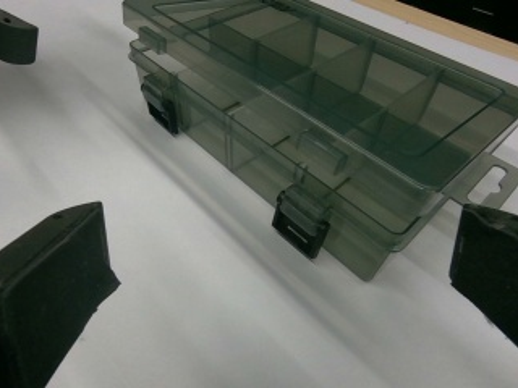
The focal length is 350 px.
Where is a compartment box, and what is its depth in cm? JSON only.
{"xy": [345, 168], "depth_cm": 13.2}
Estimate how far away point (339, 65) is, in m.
0.219
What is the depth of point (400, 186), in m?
0.118
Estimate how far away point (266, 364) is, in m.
0.138
